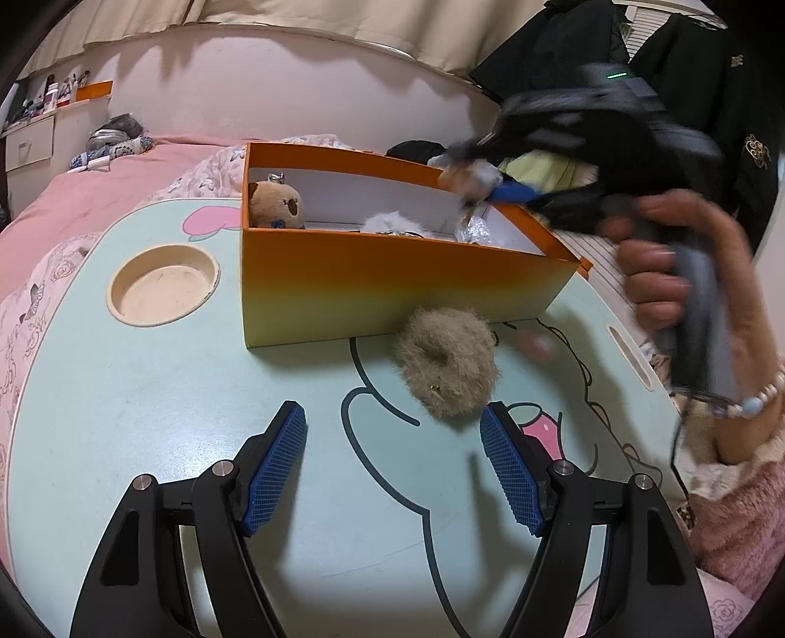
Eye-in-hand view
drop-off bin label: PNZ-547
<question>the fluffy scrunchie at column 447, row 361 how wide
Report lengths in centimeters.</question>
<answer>~5.2 centimeters</answer>
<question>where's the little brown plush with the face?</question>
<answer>it's in the open box, at the left end.</answer>
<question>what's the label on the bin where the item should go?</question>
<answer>the bin label is PNZ-547.</answer>
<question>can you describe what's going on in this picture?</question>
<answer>a pale mint table with cartoon line art sits by a pink bed, with an open orange and yellow box and a fluffy brown ring-shaped thing on it. on the right, a hand wearing a beaded bracelet holds a dark gripper tool that's blurred over the box. dark clothes hang in the background.</answer>
